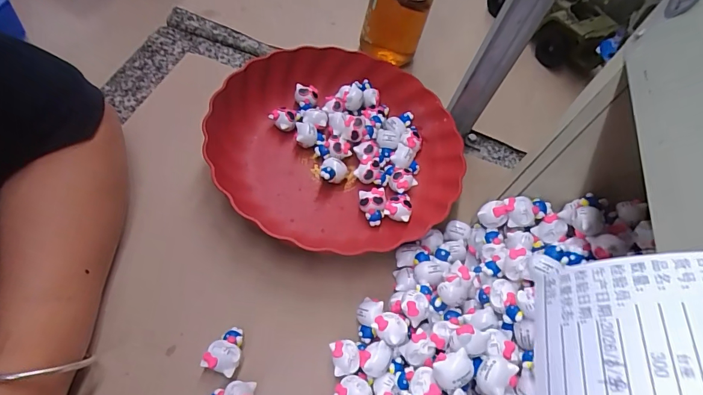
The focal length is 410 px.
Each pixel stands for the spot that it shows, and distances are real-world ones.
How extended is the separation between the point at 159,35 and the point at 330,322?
0.373 metres

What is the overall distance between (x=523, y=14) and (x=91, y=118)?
360 mm

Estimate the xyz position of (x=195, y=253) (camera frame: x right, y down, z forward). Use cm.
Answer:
(-13.2, 4.8, 34.5)

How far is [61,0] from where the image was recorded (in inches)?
53.73

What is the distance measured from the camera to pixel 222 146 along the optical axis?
0.388m

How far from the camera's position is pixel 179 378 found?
0.998 feet

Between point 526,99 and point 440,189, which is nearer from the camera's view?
point 440,189

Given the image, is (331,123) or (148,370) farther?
(331,123)

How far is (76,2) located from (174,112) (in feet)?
4.453

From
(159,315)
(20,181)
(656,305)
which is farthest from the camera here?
(159,315)

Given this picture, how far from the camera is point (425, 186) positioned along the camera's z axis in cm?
42.8

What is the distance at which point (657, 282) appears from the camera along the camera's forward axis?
0.378ft

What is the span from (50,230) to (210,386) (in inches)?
6.19

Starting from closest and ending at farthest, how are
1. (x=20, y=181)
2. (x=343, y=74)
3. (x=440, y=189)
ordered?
1. (x=20, y=181)
2. (x=440, y=189)
3. (x=343, y=74)

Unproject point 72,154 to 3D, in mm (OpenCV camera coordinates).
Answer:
(-205, -32, 300)

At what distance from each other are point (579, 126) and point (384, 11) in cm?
28.3

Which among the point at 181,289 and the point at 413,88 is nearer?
the point at 181,289

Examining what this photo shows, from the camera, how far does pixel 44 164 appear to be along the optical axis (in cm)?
28.9

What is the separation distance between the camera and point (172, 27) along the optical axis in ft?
1.566

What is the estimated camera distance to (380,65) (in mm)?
462

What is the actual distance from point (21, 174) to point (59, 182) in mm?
24

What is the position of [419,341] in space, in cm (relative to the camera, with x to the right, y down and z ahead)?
(5.3, 11.2, 31.7)

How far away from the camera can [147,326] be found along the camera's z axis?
0.315 meters
